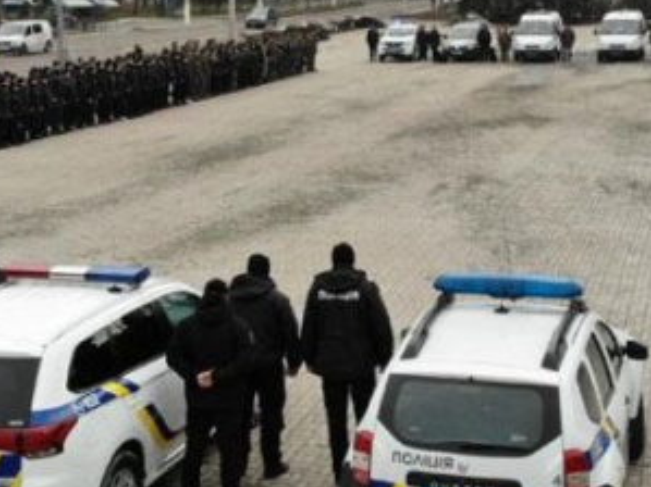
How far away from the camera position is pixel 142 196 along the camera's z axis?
23219 millimetres

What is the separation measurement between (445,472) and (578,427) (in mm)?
767

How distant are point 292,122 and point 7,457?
2491cm

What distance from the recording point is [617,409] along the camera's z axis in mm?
9141

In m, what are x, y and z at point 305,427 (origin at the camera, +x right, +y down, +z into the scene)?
(-0.16, 1.47, 11.72)

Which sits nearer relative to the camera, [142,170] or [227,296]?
[227,296]

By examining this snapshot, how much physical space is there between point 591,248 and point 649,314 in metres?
3.65

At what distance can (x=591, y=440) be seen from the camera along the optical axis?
8105 mm

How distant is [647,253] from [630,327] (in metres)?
4.08

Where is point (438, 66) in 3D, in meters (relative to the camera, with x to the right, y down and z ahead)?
(3.58, -5.65, 47.73)

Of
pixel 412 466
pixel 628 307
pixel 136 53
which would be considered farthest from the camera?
pixel 136 53

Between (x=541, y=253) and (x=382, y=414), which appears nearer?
(x=382, y=414)

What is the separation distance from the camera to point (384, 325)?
999 centimetres

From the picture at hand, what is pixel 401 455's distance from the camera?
801 centimetres

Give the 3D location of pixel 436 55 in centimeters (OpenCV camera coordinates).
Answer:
(365, -624, 4968)

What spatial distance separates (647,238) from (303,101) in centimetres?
1881

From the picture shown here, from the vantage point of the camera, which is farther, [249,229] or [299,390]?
[249,229]

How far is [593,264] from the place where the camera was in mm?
18079

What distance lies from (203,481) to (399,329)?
15.2 ft

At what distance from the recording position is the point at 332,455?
1052 centimetres

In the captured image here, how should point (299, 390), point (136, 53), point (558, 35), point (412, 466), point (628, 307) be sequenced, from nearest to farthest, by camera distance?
point (412, 466)
point (299, 390)
point (628, 307)
point (136, 53)
point (558, 35)

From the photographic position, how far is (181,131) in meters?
31.4

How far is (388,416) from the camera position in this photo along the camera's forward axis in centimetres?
817
